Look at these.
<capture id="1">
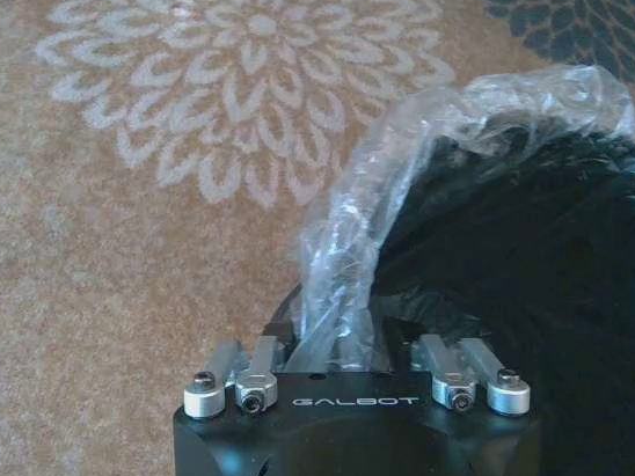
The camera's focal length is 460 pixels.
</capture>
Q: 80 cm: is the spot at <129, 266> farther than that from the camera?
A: no
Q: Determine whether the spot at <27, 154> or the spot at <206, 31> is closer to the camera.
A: Out of the spot at <27, 154> and the spot at <206, 31>, closest to the camera is the spot at <27, 154>.
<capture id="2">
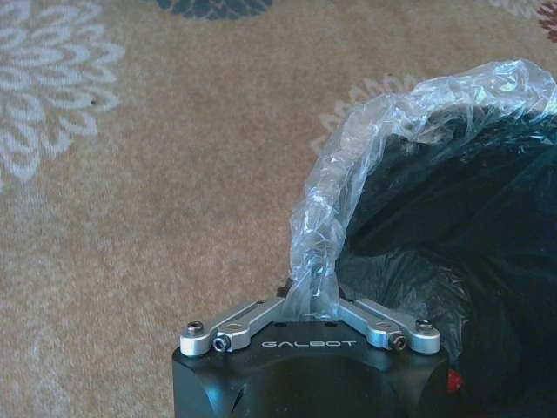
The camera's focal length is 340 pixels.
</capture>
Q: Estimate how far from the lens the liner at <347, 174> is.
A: The liner at <347, 174> appears at a camera distance of 16.7 cm.
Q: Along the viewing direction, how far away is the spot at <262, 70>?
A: The spot at <262, 70> sits 59.9 cm from the camera.
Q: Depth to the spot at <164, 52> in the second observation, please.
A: From the look of it, the spot at <164, 52> in the second observation is 56.7 cm from the camera.
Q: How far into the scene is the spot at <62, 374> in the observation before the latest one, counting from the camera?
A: The spot at <62, 374> in the observation before the latest one sits 36.6 cm from the camera.
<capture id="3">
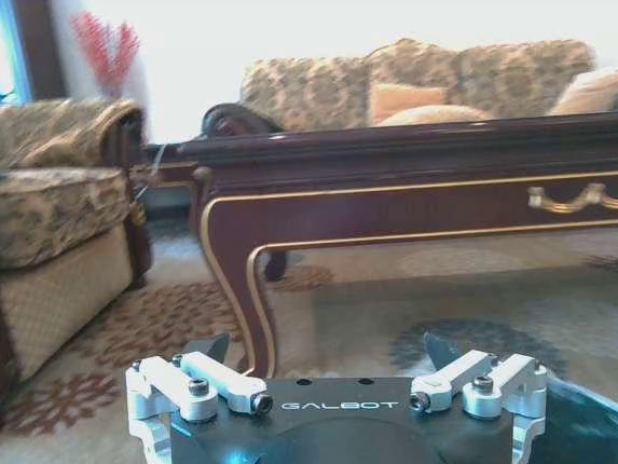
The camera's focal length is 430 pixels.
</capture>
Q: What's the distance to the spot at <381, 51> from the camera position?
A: The camera depth at the spot at <381, 51> is 258.1 cm.
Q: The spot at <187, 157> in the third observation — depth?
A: The spot at <187, 157> in the third observation appears at a camera distance of 71.5 cm.
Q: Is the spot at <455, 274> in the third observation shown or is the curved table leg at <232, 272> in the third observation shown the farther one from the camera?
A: As for the spot at <455, 274> in the third observation shown and the curved table leg at <232, 272> in the third observation shown, the farther away is the spot at <455, 274> in the third observation shown.
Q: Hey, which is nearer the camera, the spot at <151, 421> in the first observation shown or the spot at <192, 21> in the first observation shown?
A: Comparing the spot at <151, 421> in the first observation shown with the spot at <192, 21> in the first observation shown, the nearer to the camera is the spot at <151, 421> in the first observation shown.
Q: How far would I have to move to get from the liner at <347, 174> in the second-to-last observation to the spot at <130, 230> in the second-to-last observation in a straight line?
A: Taking depth into account, the liner at <347, 174> in the second-to-last observation and the spot at <130, 230> in the second-to-last observation are 36.1 cm apart.
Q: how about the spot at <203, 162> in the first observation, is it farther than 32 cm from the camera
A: yes
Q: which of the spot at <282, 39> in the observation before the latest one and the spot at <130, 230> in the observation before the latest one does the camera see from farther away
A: Between the spot at <282, 39> in the observation before the latest one and the spot at <130, 230> in the observation before the latest one, the one lying at greater depth is the spot at <282, 39> in the observation before the latest one.
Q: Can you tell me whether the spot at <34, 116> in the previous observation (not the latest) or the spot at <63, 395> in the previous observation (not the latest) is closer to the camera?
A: In the comparison between the spot at <34, 116> in the previous observation (not the latest) and the spot at <63, 395> in the previous observation (not the latest), the closer to the camera is the spot at <63, 395> in the previous observation (not the latest).
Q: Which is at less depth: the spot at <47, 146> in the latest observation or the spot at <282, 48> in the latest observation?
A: Measured from the camera, the closer of the spot at <47, 146> in the latest observation and the spot at <282, 48> in the latest observation is the spot at <47, 146> in the latest observation.
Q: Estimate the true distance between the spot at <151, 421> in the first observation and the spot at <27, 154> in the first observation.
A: Straight-line distance, the spot at <151, 421> in the first observation to the spot at <27, 154> in the first observation: 26.6 cm.
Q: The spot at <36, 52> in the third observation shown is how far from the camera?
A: Relative to the camera, the spot at <36, 52> in the third observation shown sits at a depth of 244.3 cm.
